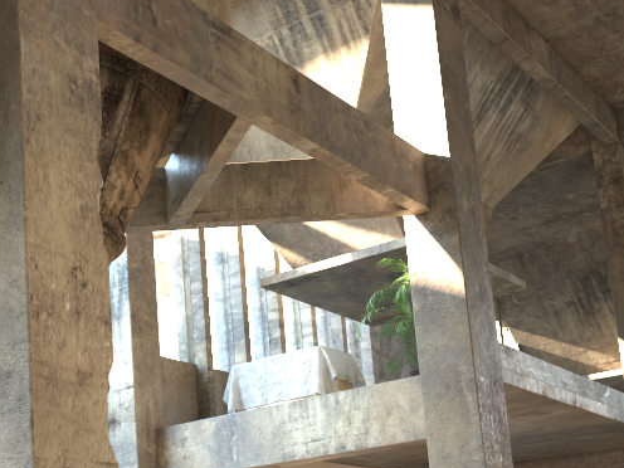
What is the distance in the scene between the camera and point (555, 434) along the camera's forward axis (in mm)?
16007

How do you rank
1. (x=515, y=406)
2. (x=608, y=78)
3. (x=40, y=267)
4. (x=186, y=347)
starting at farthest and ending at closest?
(x=186, y=347) → (x=608, y=78) → (x=515, y=406) → (x=40, y=267)

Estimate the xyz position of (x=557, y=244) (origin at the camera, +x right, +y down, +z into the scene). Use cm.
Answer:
(505, 28, 2392)

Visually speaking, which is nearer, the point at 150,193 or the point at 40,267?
the point at 40,267

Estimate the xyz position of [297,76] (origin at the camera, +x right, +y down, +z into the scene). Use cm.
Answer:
(-15, -140, 1039)

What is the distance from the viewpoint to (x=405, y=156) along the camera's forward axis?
12023 millimetres

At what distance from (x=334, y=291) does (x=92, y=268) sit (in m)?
10.6

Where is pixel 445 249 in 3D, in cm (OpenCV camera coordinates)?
(140, 19, 1206)

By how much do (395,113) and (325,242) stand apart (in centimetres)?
341

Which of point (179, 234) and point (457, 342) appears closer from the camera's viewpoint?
point (457, 342)

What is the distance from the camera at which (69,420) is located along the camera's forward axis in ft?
17.8

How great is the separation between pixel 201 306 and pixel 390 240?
2744mm

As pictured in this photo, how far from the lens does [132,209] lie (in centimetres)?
995

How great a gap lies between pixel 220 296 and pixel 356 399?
42.8 metres

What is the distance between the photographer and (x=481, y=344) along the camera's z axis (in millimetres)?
11829

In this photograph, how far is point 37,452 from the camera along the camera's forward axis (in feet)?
17.0

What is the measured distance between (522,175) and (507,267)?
604 cm

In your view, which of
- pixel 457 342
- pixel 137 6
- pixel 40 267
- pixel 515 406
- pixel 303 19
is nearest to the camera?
pixel 40 267

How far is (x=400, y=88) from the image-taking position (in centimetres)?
1288

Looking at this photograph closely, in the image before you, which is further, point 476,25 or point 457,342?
point 476,25

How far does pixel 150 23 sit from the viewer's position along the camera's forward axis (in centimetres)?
858

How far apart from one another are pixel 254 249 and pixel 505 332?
104ft

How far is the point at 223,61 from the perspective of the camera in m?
9.34
